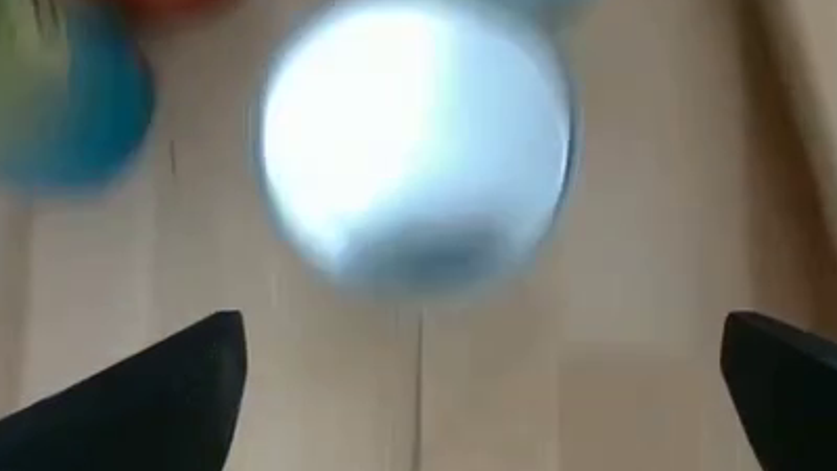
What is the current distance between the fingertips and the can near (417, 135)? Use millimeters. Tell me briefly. About 53 mm from the can near (417, 135).
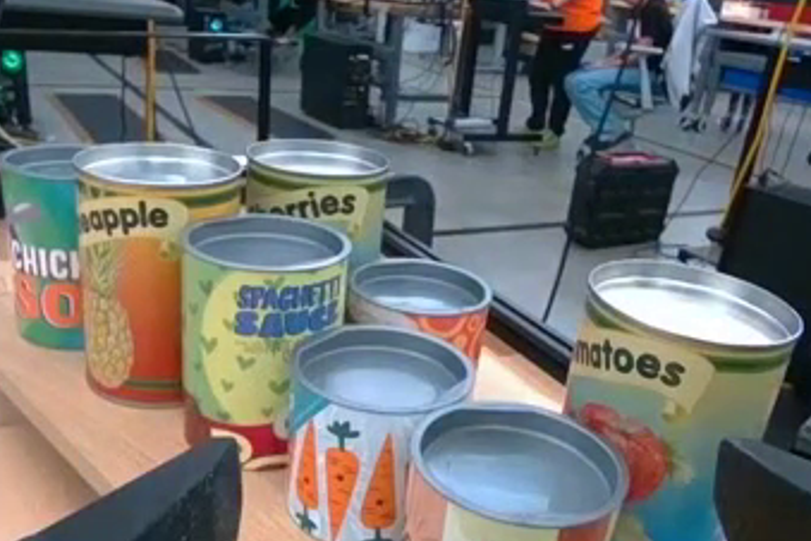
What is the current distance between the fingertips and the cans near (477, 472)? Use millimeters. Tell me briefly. About 127 mm from the cans near (477, 472).
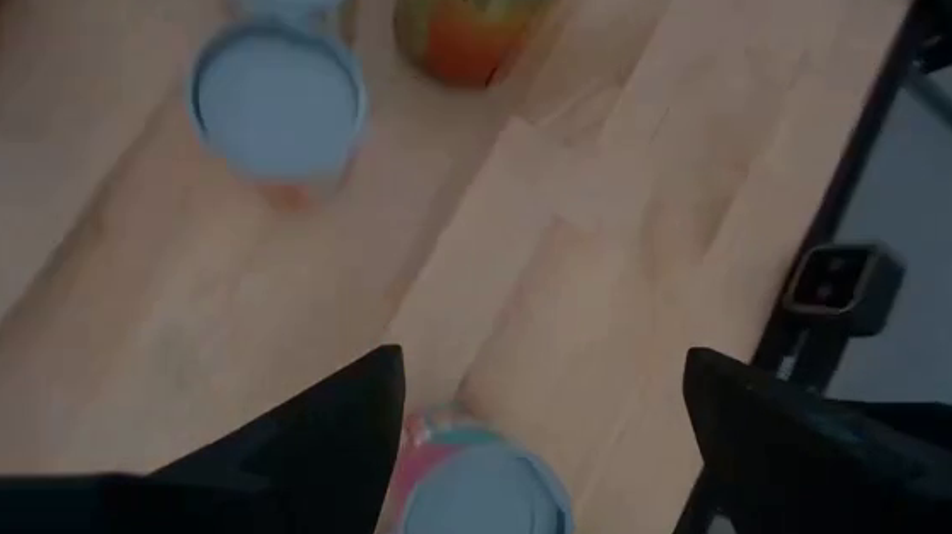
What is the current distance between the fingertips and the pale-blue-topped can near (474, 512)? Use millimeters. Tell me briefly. About 111 mm from the pale-blue-topped can near (474, 512).
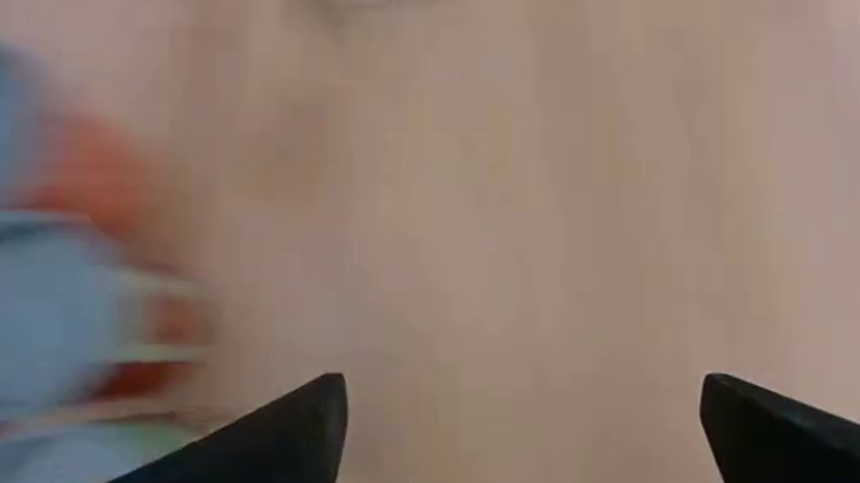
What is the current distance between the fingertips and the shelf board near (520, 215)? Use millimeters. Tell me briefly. About 91 mm from the shelf board near (520, 215).
